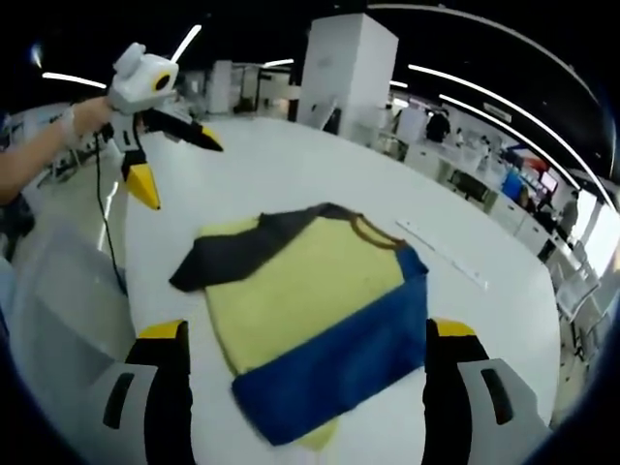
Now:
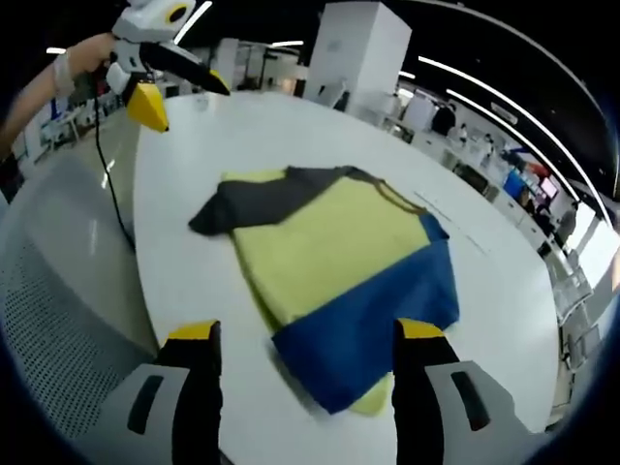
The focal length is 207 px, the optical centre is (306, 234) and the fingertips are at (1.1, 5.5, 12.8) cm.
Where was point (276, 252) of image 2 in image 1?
[242, 306]
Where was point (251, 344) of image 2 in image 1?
[217, 387]
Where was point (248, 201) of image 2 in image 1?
[219, 257]
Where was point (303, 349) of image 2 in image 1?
[254, 395]
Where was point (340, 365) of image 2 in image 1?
[291, 408]
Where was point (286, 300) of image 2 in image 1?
[244, 353]
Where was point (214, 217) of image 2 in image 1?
[190, 275]
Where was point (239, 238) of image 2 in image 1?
[210, 295]
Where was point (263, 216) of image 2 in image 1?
[232, 272]
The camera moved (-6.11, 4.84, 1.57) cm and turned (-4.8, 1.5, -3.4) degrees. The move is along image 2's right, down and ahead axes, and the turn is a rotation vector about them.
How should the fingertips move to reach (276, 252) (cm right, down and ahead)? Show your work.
Match in image 1: (242, 306)
Lens distortion: too large to triangulate
Depth by eye: about 23.1 cm
Right of the camera = (x - centre x) * depth / focal length = (276 - 306) * 23.1 / 207 = -3.3 cm
Down from the camera = (y - centre y) * depth / focal length = (252 - 234) * 23.1 / 207 = 2.0 cm
From the fingertips = (right, down, depth) - fingertips = (-3.3, 2.0, 23.1) - (1.1, 5.5, 12.8) = (-4.4, -3.5, 10.3) cm
Would closing now pinch that exact spot? no
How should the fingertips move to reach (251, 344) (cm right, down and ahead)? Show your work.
Match in image 1: (217, 387)
Lens distortion: too large to triangulate
Depth by eye: about 15.9 cm
Right of the camera: about -4.8 cm
Down from the camera: about 9.7 cm
From the fingertips = (right, down, depth) - fingertips = (-4.8, 9.7, 15.9) - (1.1, 5.5, 12.8) = (-5.9, 4.2, 3.1) cm
Would closing now pinch that exact spot? no
